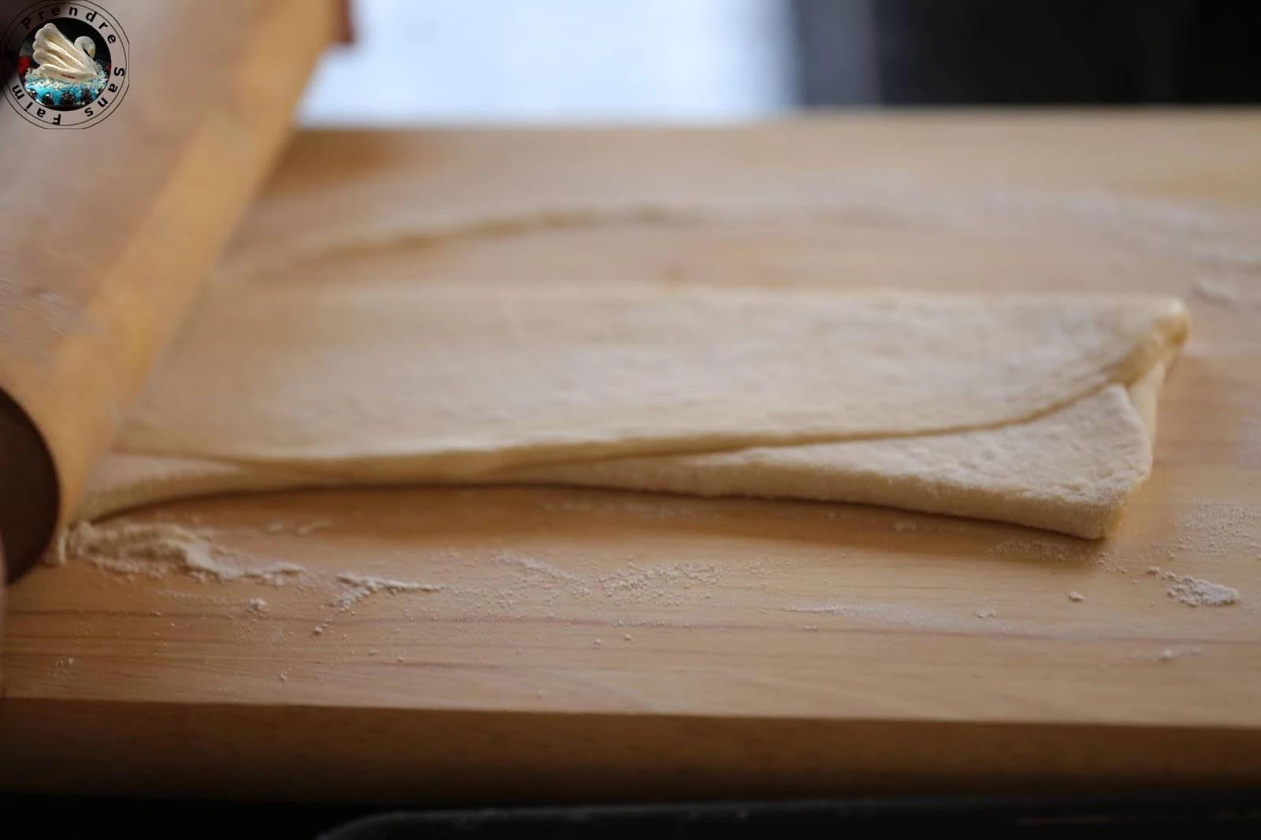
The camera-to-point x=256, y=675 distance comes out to 15.5 inches.
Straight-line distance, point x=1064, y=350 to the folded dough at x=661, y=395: 4.0 inches.
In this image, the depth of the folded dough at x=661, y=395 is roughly 17.3 inches.
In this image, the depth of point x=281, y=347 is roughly 18.4 inches.
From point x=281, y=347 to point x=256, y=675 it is 4.2 inches.
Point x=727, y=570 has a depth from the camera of 16.1 inches.
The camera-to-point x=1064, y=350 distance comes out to 17.3 inches.
